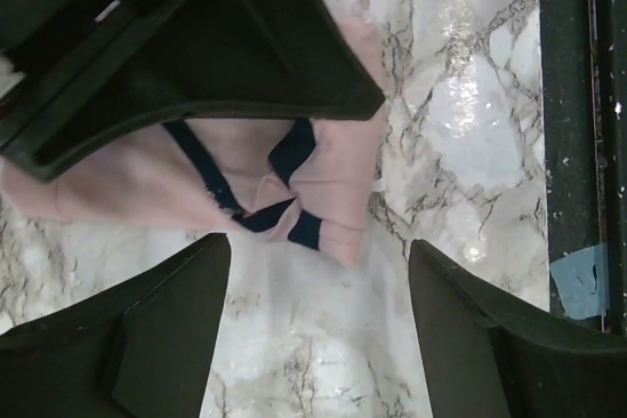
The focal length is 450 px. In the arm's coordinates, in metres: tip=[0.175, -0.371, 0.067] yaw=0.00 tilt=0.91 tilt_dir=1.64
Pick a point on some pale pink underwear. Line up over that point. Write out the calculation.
Pale pink underwear: pixel (329, 173)
Where the gripper would land: (324, 243)
Error right in the picture ≈ 0.003 m
Error up in the picture ≈ 0.029 m
Picture right, in the arm's axes = (cos(yaw), sin(yaw)) = (cos(0.00), sin(0.00)) = (1.000, 0.000)
Picture up, in the arm's axes = (-sin(yaw), cos(yaw)) = (0.000, 1.000)
Move = error right × picture right + error up × picture up = 0.003 × (1.000, 0.000) + 0.029 × (0.000, 1.000) = (0.003, 0.029) m
New position = tip + move = (0.175, -0.371) + (0.003, 0.029) = (0.178, -0.342) m
Distance to move = √(0.003² + 0.029²) = 0.029 m
Lined up before moving (within 0.02 m)? 0.029 ≥ 0.02, so no
